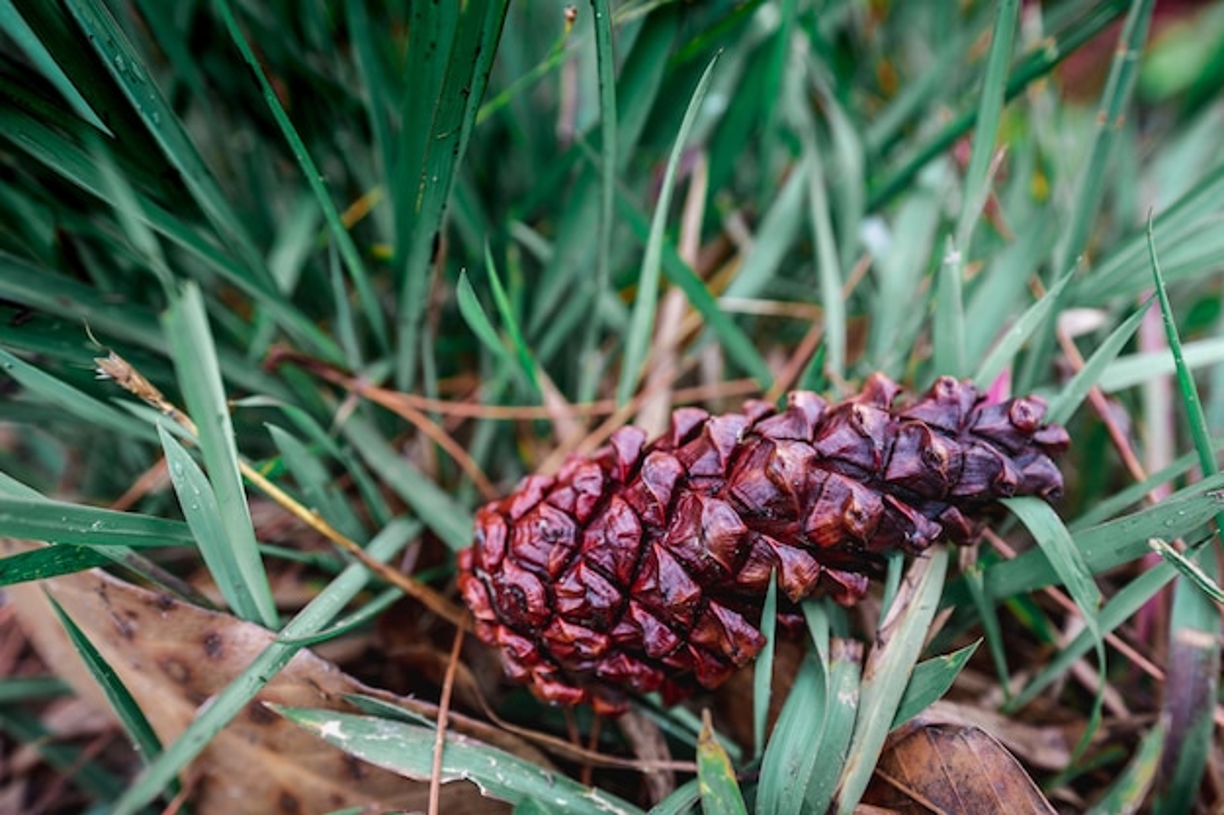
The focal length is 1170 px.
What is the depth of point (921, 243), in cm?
27.9
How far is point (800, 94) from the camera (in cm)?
29.0
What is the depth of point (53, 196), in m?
0.235
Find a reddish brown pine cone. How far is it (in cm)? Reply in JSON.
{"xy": [730, 526], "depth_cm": 19.4}
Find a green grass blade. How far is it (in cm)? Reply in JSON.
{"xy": [655, 255], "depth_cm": 23.2}
